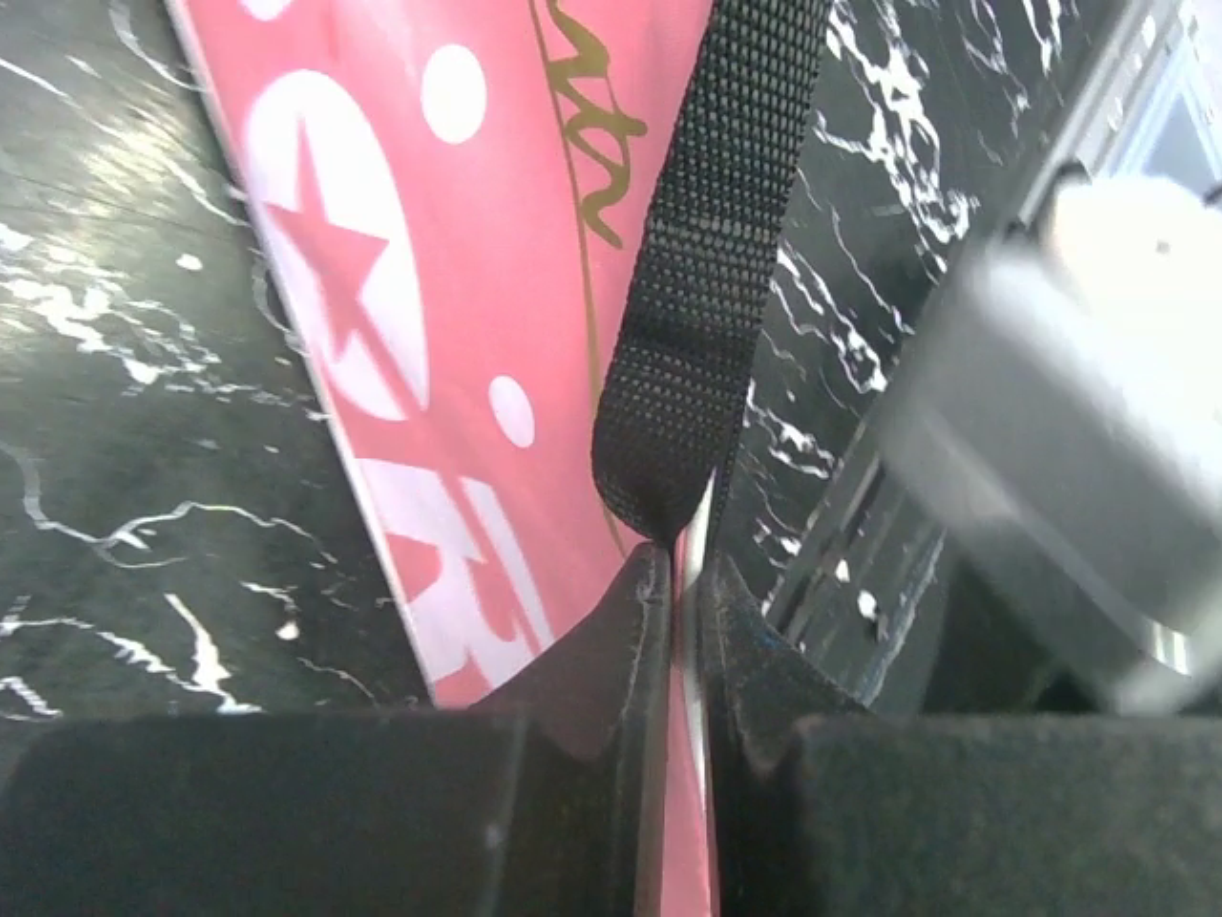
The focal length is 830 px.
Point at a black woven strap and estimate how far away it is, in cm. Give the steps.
Location: (707, 253)
Edge pixels: (640, 245), (768, 277)
Span in the image = sqrt((768 - 640)^2 + (277 - 245)^2) = 132 px
True span ≈ 2.1 cm
Distance = focal length * true span / span in the image = 830 * 2.1 / 132 = 13.2 cm
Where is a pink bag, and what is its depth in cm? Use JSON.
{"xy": [375, 96], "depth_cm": 26.8}
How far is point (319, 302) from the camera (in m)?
0.28
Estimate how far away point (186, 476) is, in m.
0.26
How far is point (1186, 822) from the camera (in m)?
0.03
